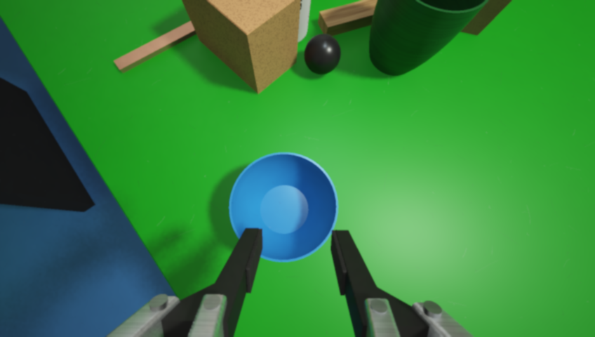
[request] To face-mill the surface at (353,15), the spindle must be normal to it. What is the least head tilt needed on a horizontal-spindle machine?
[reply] approx. 90°
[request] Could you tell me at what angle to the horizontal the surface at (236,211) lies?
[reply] approx. 75°
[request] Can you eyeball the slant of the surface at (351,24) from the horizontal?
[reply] approx. 90°
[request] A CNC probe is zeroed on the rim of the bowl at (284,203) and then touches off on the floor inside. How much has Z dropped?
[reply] approx. 44 mm
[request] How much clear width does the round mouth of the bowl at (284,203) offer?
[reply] approx. 88 mm
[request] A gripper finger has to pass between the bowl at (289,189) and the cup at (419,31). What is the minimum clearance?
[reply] approx. 152 mm
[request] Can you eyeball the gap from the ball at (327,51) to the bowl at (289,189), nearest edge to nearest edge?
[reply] approx. 116 mm
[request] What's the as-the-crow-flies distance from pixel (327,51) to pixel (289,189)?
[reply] approx. 155 mm
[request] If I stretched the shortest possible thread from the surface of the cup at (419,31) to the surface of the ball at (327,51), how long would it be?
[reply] approx. 38 mm
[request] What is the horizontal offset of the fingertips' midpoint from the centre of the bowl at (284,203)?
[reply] approx. 27 mm
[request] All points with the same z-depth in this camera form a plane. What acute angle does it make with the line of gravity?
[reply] approx. 74°
